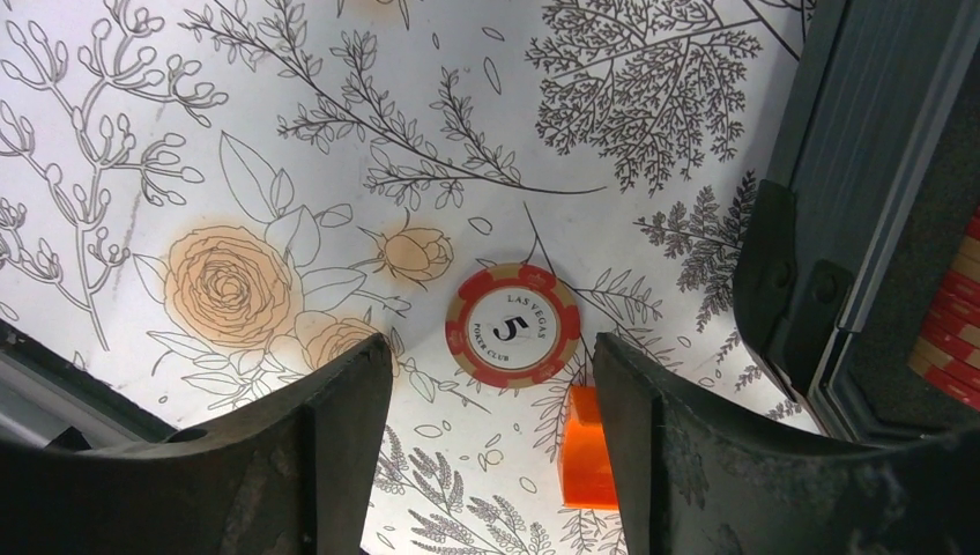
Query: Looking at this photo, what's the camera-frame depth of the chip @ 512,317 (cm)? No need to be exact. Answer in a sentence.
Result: The chip @ 512,317 lies at roughly 15 centimetres from the camera.
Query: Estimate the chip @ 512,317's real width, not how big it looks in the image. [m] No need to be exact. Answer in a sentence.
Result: Edge to edge, the chip @ 512,317 spans 0.04 metres.
